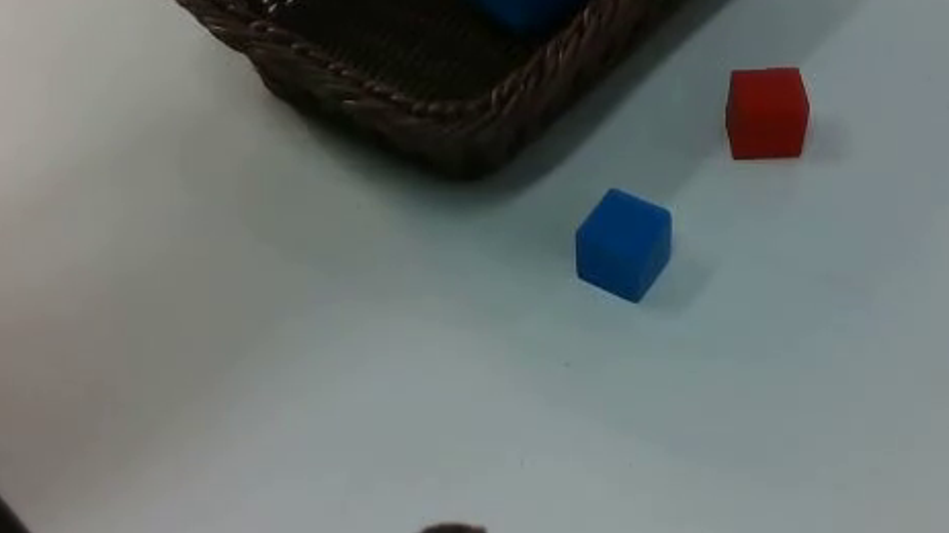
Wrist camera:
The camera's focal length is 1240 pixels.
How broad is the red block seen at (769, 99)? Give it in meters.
approx. 0.034 meters
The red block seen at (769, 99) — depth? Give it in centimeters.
approx. 53.6 centimeters
